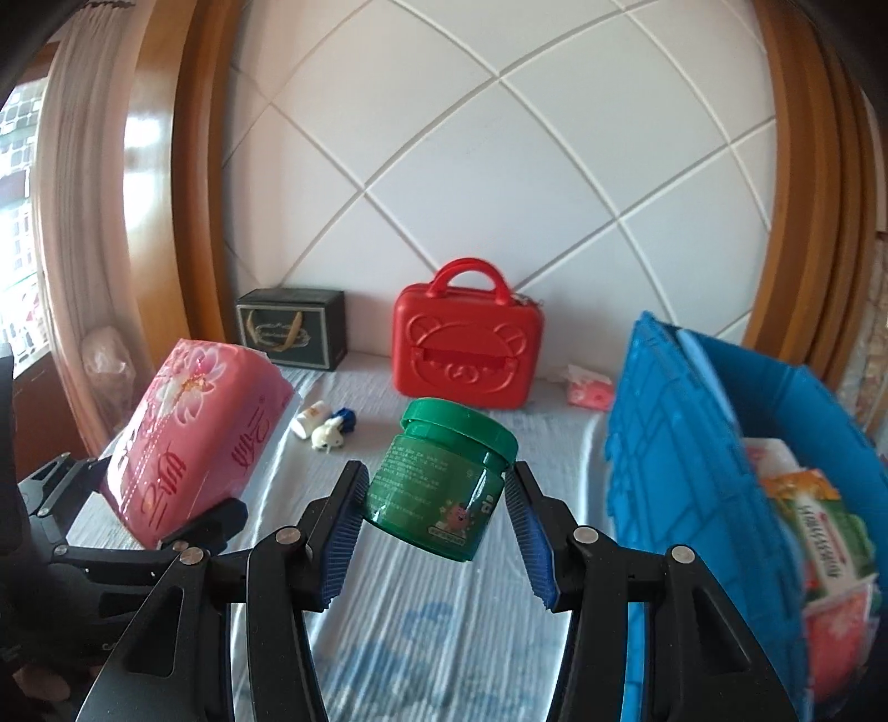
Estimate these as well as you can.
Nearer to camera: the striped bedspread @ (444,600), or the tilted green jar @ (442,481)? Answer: The tilted green jar
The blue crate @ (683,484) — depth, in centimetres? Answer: 22.5 cm
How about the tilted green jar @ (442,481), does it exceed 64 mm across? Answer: No
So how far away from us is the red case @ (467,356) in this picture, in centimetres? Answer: 66.0 cm
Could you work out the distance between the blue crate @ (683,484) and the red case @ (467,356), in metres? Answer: 0.479 m
